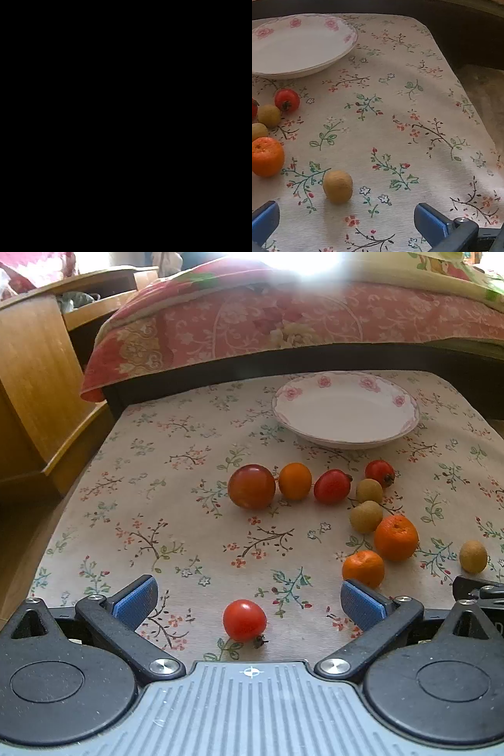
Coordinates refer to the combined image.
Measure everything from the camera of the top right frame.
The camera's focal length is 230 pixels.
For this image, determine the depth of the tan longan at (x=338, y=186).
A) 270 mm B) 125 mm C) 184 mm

C) 184 mm

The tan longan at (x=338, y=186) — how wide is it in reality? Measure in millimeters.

24 mm.

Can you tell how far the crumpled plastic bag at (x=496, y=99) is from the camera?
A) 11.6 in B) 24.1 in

B) 24.1 in

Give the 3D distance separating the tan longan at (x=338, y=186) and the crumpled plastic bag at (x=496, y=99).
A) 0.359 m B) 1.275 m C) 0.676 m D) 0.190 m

C) 0.676 m

